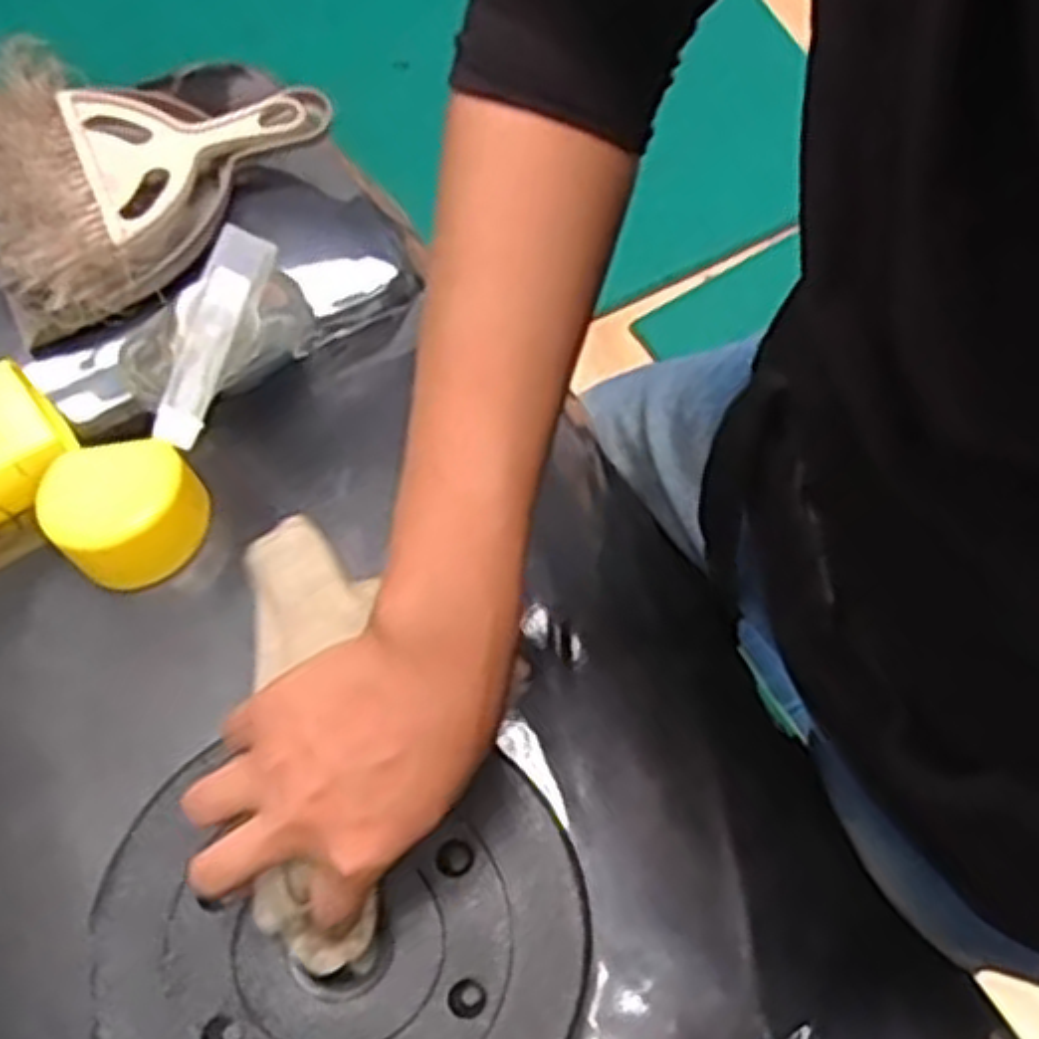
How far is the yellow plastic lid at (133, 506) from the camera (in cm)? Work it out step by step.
Edges: (34, 514), (212, 514)
Real size: about 8.1 cm
Size in the image = 212 - 34 = 178 px
Focal length: about 1180 px
Depth = focal length * real size / size in the image = 1180 * 8.1 / 178 = 53.7 cm
